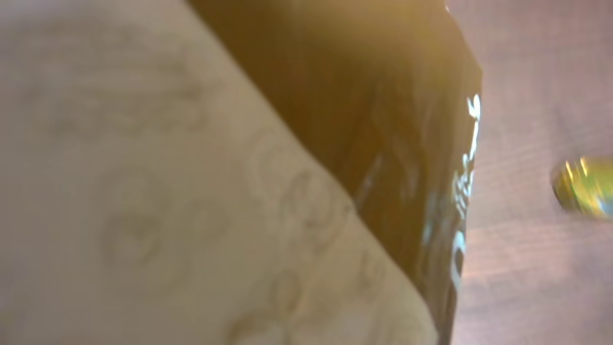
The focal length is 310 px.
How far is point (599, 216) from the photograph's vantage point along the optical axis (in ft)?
1.179

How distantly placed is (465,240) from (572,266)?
0.127m

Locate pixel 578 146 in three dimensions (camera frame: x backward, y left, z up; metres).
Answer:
(-0.369, -0.323, 0.033)

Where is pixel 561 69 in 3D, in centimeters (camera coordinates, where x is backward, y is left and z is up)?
(-37.9, -31.3, 12.8)

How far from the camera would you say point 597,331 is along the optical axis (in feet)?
1.136

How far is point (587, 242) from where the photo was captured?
1.169ft

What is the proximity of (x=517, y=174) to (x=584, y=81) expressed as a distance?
0.147 metres

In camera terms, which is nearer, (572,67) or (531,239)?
(531,239)

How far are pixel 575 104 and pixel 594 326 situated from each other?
256mm

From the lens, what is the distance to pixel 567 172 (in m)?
0.364

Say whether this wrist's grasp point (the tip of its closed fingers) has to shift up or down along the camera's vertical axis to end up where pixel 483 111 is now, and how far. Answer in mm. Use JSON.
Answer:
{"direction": "up", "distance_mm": 108}

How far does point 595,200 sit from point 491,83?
0.170m

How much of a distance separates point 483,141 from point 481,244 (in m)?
0.121

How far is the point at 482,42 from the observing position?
1.253 ft

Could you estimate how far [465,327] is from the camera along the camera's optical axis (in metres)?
0.346

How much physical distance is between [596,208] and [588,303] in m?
0.109

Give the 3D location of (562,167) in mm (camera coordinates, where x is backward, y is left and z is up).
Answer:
(-366, -303, 7)

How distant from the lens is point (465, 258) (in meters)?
0.354

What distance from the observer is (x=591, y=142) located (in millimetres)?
369

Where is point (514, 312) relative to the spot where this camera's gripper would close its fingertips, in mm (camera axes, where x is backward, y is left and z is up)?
(-252, -235, -124)

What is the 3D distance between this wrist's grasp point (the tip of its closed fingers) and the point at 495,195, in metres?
0.346

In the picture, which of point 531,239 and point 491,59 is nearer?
point 531,239

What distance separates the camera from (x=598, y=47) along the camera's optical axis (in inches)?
15.07
